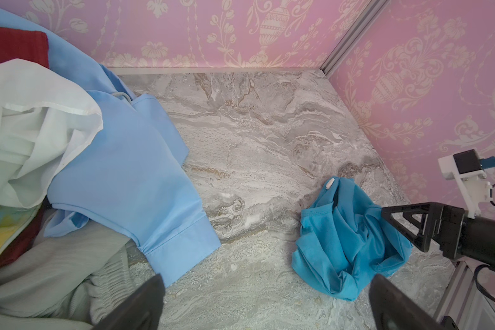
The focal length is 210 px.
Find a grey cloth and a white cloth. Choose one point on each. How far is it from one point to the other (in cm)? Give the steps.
Grey cloth: at (69, 281), depth ≈ 21.8 cm
White cloth: at (33, 118), depth ≈ 23.3 cm
Gap in the image plane ≈ 16.8 cm
Depth gap = 23.3 - 21.8 = 1.5 cm
Distance = √(gap in the image plane² + depth gap²) = √(16.8² + 1.5²) = 16.9 cm
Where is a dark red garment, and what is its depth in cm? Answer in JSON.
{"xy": [16, 44], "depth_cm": 27.1}
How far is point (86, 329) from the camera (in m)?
0.225
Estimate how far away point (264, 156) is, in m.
0.478
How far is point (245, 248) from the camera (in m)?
0.367
